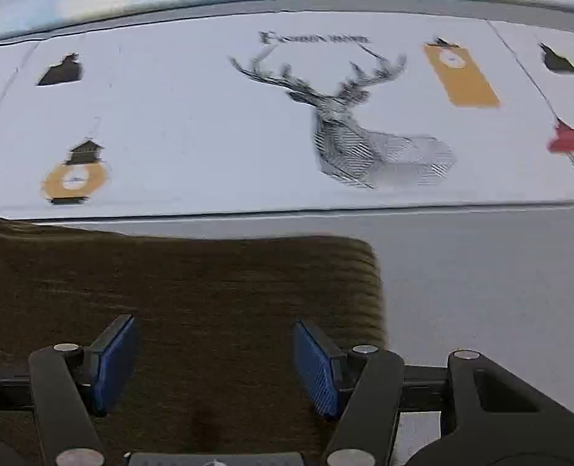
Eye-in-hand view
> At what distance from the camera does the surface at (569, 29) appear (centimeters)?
52.6 centimeters
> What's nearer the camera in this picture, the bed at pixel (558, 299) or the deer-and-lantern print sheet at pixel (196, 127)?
the bed
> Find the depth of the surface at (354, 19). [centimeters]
50.1 centimeters
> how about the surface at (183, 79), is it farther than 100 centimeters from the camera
no
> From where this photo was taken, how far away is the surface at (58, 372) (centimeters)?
8.1 centimeters
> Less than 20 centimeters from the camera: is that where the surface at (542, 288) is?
no
